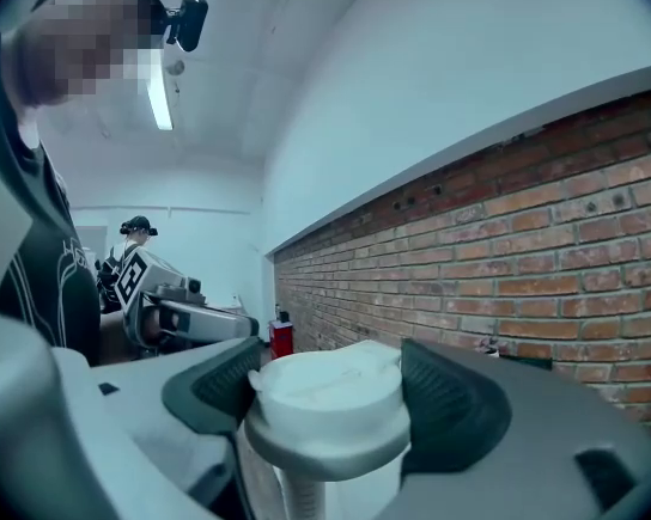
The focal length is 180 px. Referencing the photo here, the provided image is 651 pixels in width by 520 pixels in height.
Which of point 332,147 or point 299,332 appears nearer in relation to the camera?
point 332,147

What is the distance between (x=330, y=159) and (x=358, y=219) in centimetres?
37.1

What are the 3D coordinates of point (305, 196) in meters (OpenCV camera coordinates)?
(-0.142, -0.447, 1.221)

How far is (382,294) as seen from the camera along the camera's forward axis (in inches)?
31.64

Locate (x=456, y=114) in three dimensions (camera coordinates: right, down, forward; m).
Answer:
(0.355, -0.392, 0.331)

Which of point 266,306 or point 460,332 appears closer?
point 460,332

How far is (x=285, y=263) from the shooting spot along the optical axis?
2201mm

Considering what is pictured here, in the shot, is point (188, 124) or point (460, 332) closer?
point (460, 332)

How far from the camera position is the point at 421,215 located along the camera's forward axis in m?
0.615

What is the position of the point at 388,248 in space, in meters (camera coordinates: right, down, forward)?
(0.279, -0.051, 0.770)

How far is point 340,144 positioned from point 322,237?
2.184 feet

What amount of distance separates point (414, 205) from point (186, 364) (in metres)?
0.752

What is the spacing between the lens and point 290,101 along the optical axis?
5.294ft

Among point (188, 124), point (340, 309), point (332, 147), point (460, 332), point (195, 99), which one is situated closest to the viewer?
point (460, 332)

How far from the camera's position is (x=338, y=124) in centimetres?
83.9

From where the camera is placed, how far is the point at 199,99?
1407mm

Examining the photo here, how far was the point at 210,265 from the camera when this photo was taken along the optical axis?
2380mm

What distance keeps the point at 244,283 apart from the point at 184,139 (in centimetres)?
244.5

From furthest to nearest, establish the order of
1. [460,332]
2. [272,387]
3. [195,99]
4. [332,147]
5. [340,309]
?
[195,99] > [340,309] > [332,147] > [460,332] > [272,387]

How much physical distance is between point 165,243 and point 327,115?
2.643 meters

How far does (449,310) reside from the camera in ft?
1.723

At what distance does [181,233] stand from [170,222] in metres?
0.234

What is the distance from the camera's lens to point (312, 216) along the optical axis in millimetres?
1119
